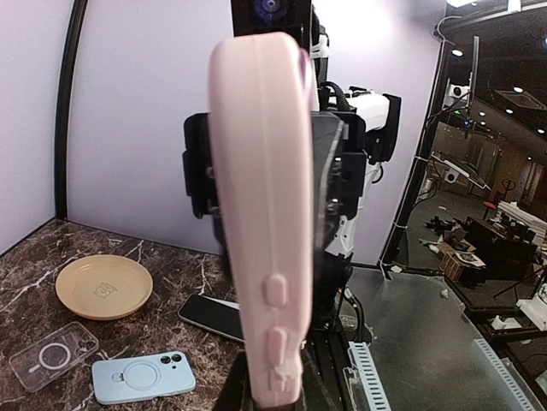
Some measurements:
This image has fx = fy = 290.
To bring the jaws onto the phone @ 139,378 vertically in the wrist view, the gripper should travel 278 millimetres down.
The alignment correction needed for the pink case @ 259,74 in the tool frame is 3 millimetres to the left and 88 millimetres up.
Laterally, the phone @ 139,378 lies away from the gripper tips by 186 millimetres to the left.
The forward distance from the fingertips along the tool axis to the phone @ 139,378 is 152 millimetres.
